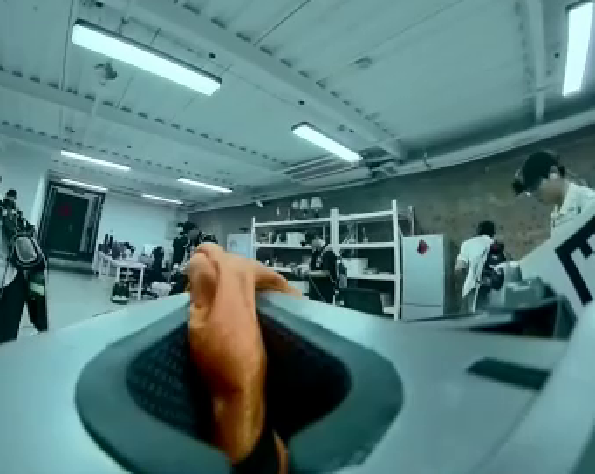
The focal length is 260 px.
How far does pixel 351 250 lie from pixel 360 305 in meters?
1.73

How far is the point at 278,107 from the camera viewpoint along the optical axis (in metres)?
2.82

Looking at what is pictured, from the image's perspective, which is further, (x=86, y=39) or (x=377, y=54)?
(x=377, y=54)

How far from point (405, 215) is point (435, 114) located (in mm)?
1625

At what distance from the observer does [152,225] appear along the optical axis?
4.79 m

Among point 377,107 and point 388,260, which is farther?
point 388,260

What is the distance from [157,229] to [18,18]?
14.296 ft

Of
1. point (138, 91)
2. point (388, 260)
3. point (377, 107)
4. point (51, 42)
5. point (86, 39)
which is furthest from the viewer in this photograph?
point (388, 260)

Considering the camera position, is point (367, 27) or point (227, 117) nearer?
point (367, 27)

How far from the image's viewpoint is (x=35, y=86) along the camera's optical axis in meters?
1.75

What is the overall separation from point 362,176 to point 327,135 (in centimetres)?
172.7

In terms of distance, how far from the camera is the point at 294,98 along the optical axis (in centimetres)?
263.4

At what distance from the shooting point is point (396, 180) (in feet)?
14.53

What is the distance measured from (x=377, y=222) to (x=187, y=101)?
3.48 metres

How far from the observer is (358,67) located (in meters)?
2.17

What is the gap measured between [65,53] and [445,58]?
373.4cm

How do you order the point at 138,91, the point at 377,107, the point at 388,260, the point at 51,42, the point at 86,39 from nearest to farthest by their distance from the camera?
1. the point at 86,39
2. the point at 51,42
3. the point at 138,91
4. the point at 377,107
5. the point at 388,260

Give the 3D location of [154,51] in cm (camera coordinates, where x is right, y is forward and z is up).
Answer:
(-96.8, 134.5, 128.9)

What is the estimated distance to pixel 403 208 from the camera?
431.2 centimetres

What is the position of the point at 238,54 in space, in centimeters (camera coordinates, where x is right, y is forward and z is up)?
(-40.0, 166.7, 139.3)

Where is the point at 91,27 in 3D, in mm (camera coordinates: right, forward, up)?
(-1297, 985, 1324)

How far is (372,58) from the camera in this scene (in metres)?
2.05

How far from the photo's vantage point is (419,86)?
8.121ft
